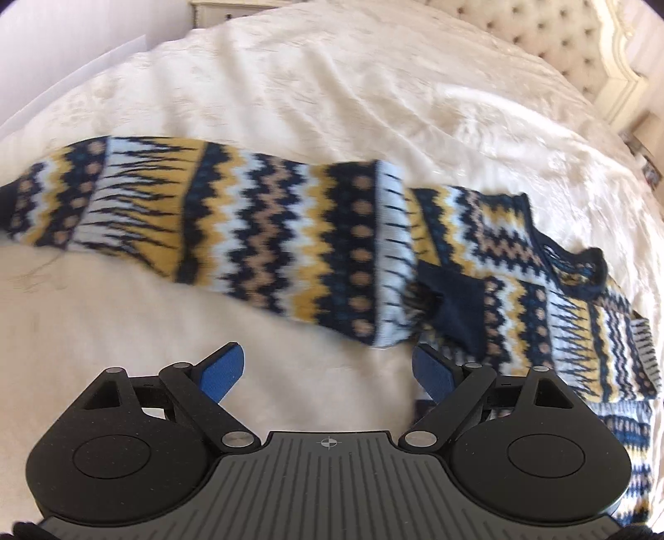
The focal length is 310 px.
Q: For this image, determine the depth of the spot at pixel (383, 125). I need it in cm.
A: Somewhere near 30.6 cm.
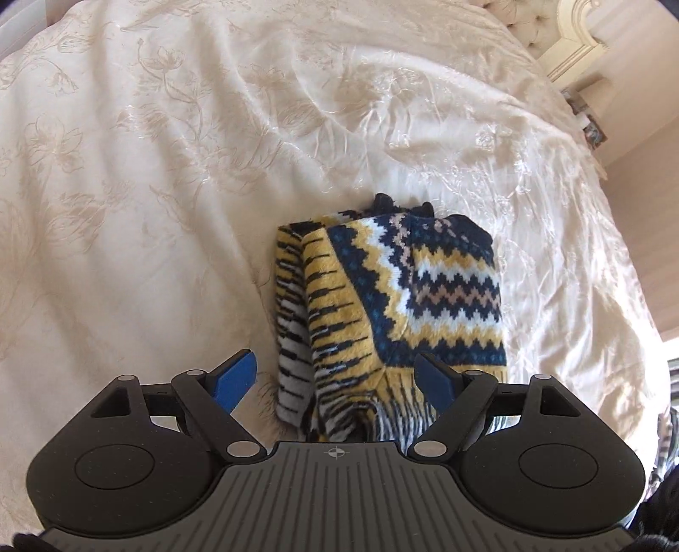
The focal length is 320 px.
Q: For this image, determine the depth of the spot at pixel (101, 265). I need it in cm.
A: Somewhere near 16.7 cm.
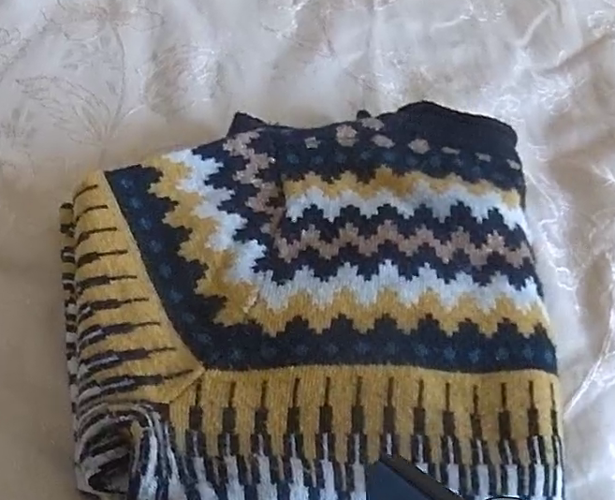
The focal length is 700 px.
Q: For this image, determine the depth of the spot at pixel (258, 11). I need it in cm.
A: Somewhere near 44.5 cm.
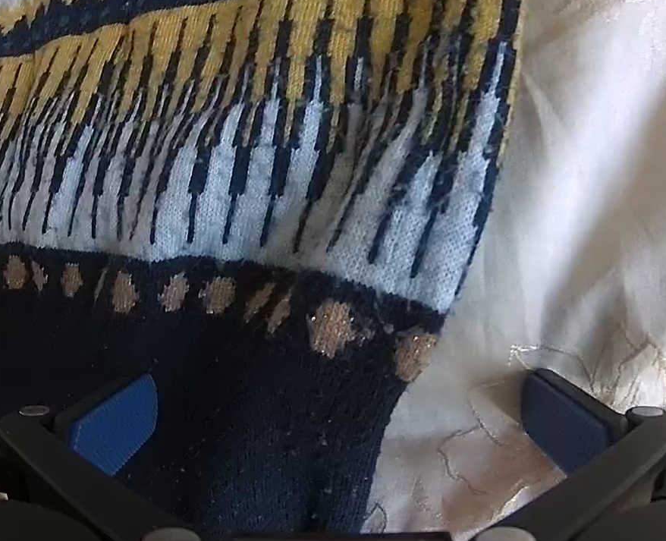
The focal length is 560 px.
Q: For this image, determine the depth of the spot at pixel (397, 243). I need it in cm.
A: Somewhere near 12.4 cm.
